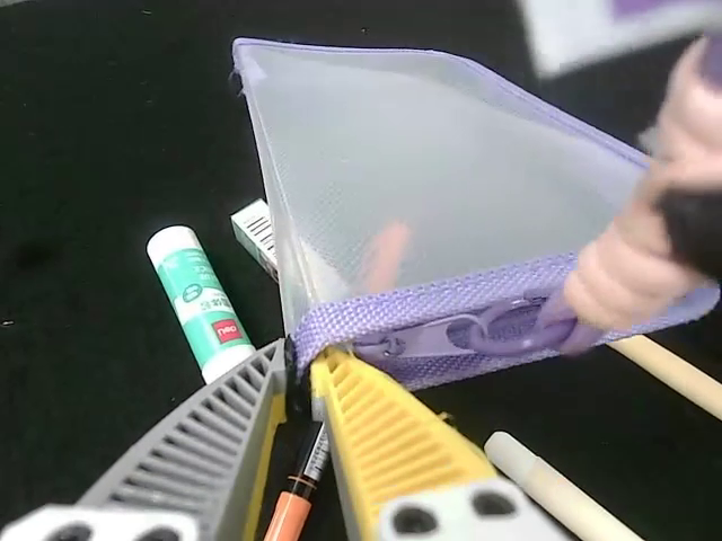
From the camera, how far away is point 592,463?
0.181m

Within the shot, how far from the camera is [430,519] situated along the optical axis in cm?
7.3

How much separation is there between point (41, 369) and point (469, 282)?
163 millimetres

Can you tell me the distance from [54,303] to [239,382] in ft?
0.454

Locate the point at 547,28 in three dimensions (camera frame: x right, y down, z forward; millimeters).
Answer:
(127, -150, 330)

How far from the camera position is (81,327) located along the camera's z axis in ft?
0.667

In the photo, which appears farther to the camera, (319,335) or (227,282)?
(227,282)

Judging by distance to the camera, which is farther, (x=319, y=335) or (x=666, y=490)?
(x=666, y=490)

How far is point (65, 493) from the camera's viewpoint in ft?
0.558

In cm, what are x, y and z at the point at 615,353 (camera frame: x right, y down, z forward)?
(10.6, 3.6, 20.5)

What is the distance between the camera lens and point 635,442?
0.185 m

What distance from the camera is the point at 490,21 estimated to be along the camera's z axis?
33.0 centimetres

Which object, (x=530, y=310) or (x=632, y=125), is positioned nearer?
(x=530, y=310)

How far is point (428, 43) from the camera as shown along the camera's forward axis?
0.315 metres

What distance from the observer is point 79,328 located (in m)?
0.203

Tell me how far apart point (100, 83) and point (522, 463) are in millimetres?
279

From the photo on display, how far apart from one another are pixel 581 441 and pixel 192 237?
0.165 metres

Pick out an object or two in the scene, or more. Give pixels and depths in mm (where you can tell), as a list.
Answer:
- glue stick (201, 295): 187 mm
- white pen (553, 486): 172 mm
- eraser (256, 229): 206 mm
- orange marker (291, 500): 164 mm
- pouch (429, 192)
